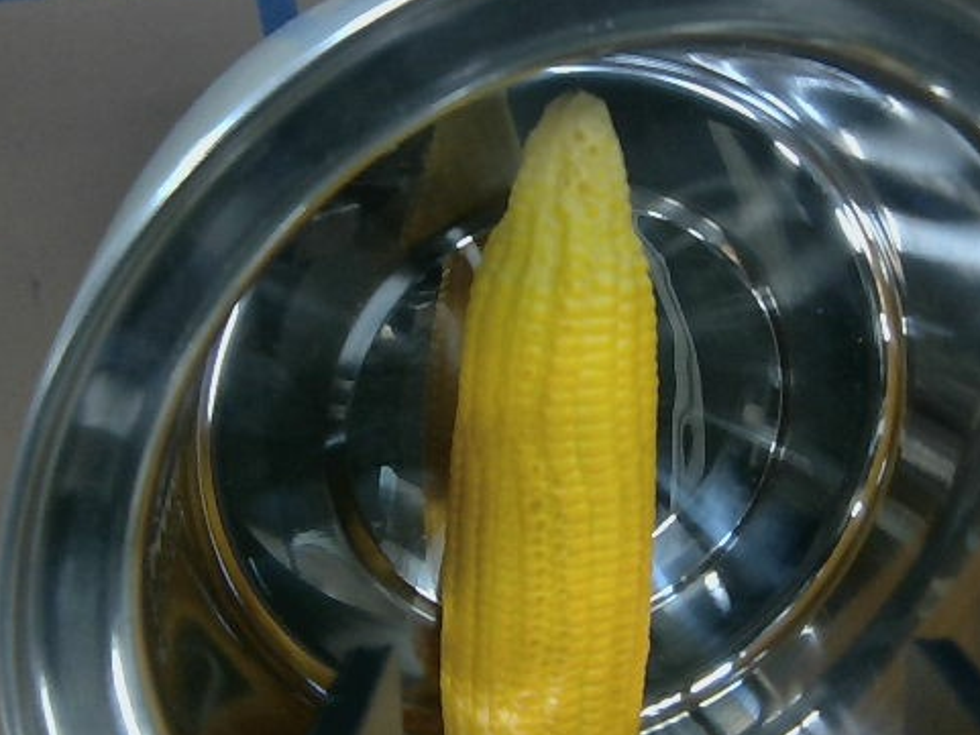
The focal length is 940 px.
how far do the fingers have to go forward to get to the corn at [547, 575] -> 5.9 cm
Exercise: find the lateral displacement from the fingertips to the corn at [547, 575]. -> left 1.8 cm
